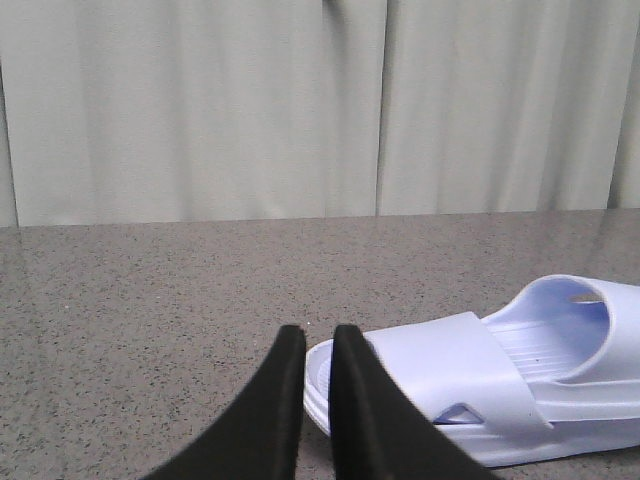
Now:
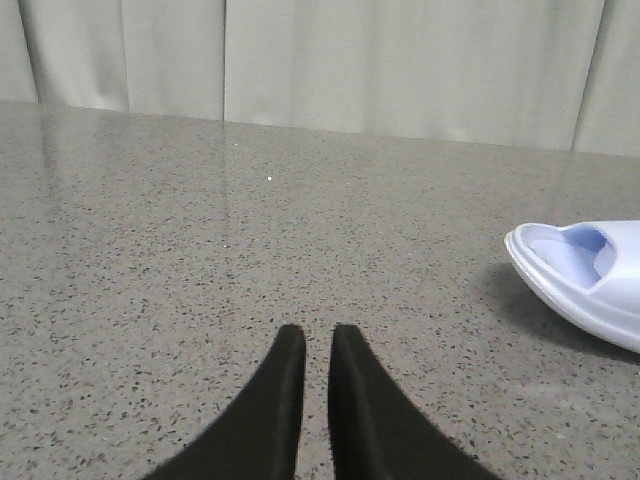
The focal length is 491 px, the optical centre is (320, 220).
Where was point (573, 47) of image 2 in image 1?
[362, 128]
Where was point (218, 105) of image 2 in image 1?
[8, 210]
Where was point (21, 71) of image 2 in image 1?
out of view
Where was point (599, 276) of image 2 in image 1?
hidden
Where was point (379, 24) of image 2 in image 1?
[181, 116]
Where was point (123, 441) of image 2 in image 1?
out of view
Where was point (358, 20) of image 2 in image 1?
[158, 114]
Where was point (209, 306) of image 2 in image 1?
out of view
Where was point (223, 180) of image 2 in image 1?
[8, 319]
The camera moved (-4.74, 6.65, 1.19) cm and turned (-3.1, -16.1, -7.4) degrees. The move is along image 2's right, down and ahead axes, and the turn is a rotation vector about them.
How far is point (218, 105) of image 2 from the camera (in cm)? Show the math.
Same point in image 1: (8, 210)
Lens distortion: small
Without the rotation = (8, 210) rotated by (3.1, 16.1, 7.4) degrees = (180, 159)
Disparity in y = 159 - 105 = 54 px
Pixels from centre = 159 - 220 = -61 px
Depth = (focal length · move down - pixels from centre · move ahead) / disparity = (491 · 6.65 - (-61) · 1.19) / 54 = (3265.15 - (-72.59)) / 54 = 3337.74 / 54 = 61.8 cm
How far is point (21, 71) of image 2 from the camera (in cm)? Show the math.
Same point in image 1: out of view, so can't triangulate
Depth ≈ 61.9 cm
